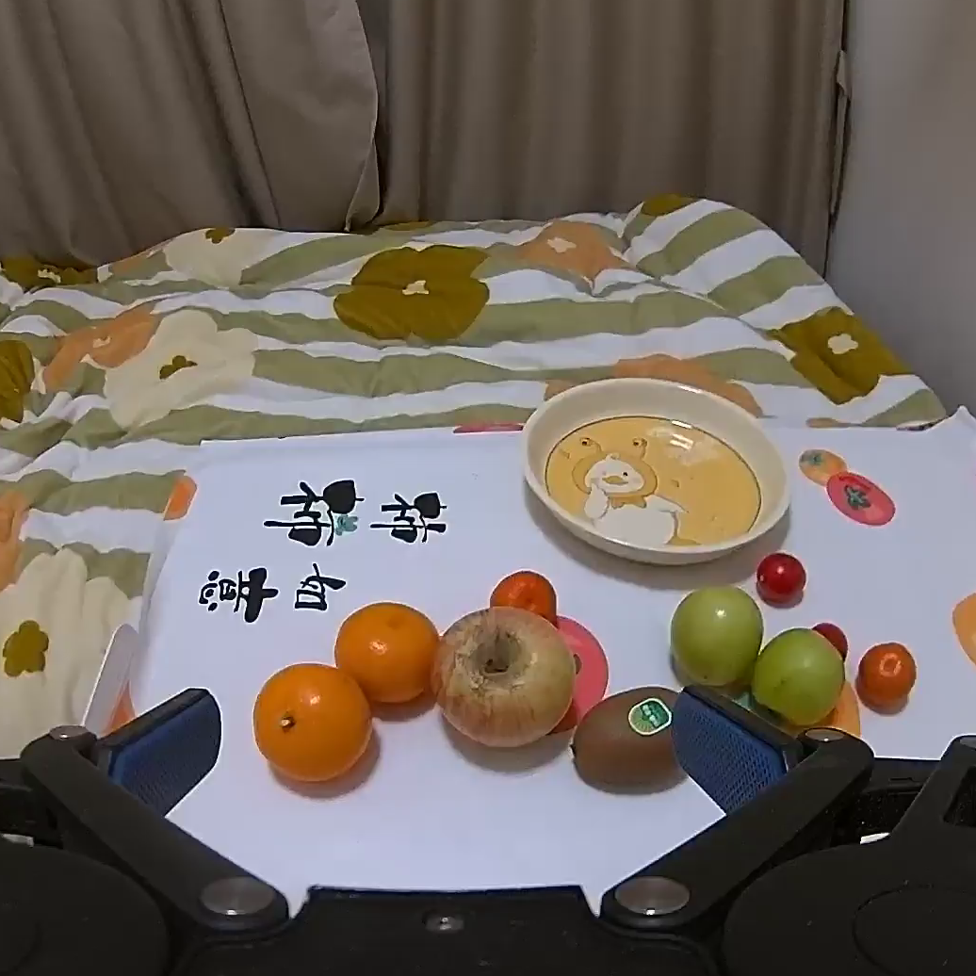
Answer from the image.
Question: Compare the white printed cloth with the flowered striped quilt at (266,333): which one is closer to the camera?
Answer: the white printed cloth

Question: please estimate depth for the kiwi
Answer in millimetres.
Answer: 322 mm

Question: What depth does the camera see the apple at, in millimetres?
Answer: 332 mm

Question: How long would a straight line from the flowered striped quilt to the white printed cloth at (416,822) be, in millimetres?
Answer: 892 mm

